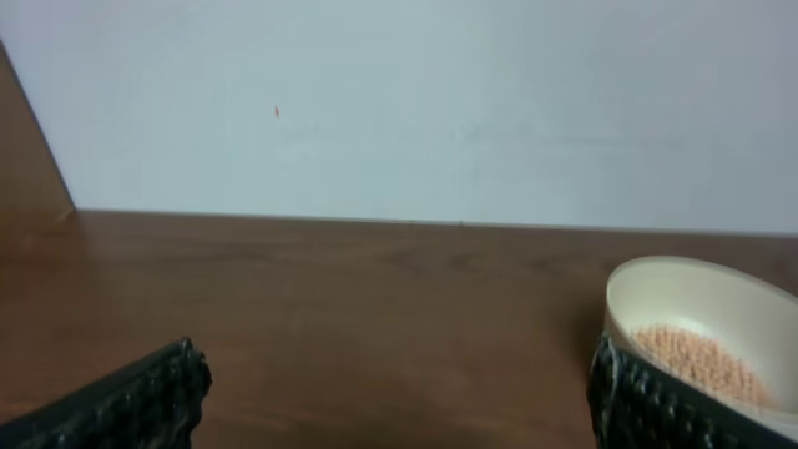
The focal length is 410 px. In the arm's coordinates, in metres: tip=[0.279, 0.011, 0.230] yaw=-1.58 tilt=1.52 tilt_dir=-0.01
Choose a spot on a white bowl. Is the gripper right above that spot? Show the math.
White bowl: pixel (693, 294)
Going straight down, the gripper lands: below the picture
Gap right in the picture ≈ 0.277 m
Gap up in the picture ≈ 0.232 m
Picture right, in the arm's axes = (cos(yaw), sin(yaw)) = (cos(-1.58), sin(-1.58)) = (-0.009, -1.000)
Picture up, in the arm's axes = (-sin(yaw), cos(yaw)) = (1.000, -0.009)
Move = gap right × picture right + gap up × picture up = 0.277 × (-0.009, -1.000) + 0.232 × (1.000, -0.009) = (0.230, -0.279) m
New position = tip + move = (0.279, 0.011) + (0.230, -0.279) = (0.509, -0.268) m
Length of the move = √(0.230² + (-0.279)²) = 0.362 m
Lined up (within 0.02 m)? 0.362 ≥ 0.02, so no
